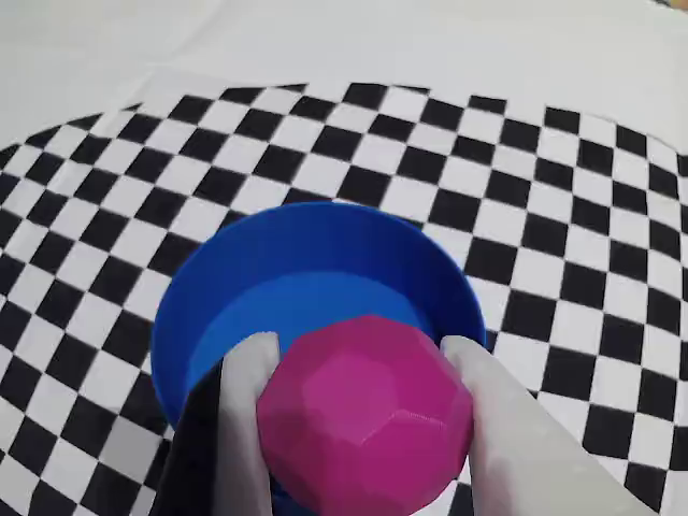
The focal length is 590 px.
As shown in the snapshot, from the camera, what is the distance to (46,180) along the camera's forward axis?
0.251m

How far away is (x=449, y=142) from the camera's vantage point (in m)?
0.274

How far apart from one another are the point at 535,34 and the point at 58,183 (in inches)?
11.35

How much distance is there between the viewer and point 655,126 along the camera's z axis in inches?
11.54

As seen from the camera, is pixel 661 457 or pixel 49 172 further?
pixel 49 172

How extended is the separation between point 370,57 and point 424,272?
15.7 centimetres

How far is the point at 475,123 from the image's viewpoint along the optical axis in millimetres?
284

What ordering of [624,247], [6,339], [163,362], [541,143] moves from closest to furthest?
[163,362], [6,339], [624,247], [541,143]

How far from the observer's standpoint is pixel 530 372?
0.686 ft

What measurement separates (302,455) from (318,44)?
27.9 cm

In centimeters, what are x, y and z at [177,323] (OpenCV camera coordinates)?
(-7.0, 2.3, 18.6)

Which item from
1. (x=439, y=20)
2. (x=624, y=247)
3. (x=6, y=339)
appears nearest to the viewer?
(x=6, y=339)

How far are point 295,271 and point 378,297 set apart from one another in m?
0.034

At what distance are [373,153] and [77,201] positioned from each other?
0.144m

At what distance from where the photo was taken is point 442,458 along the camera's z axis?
0.280ft

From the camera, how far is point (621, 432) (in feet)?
0.636

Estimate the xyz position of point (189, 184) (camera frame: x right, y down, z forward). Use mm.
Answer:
(-89, -31, 252)

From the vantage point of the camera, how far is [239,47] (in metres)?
0.314

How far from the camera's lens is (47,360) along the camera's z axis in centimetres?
19.8

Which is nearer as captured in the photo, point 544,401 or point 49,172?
point 544,401

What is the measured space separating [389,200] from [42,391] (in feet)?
0.558

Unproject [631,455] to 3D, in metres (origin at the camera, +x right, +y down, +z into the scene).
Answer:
(0.091, 0.074, 0.189)

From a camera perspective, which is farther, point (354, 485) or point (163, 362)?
point (163, 362)
